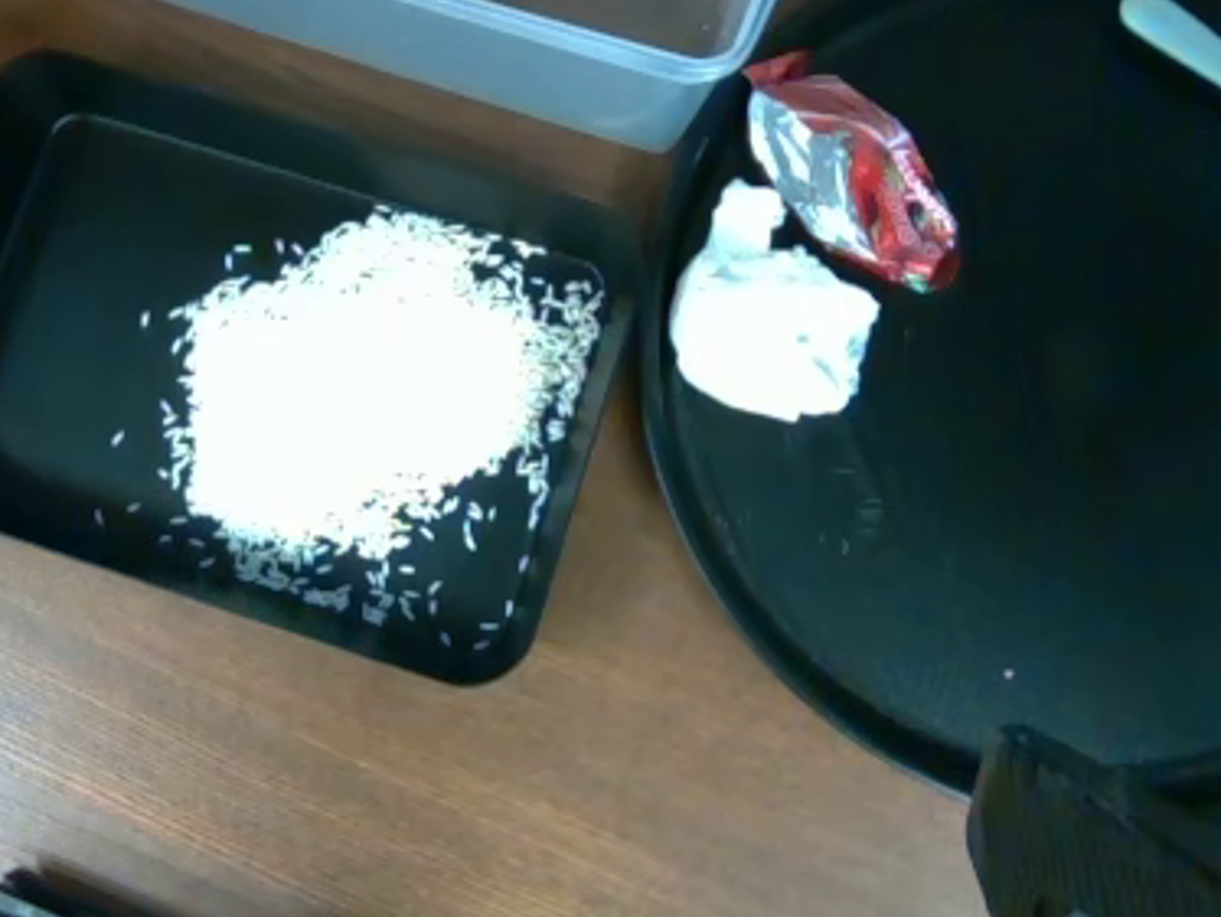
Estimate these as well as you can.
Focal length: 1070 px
> In the sentence 'the shallow black tray at pixel (125, 171) is ___ than the red wrapper', which word makes the sentence false, bigger or smaller?
1) bigger 2) smaller
2) smaller
> To get the red wrapper more centred, should the arm rotate the camera a bit left?
1) no 2) yes
1) no
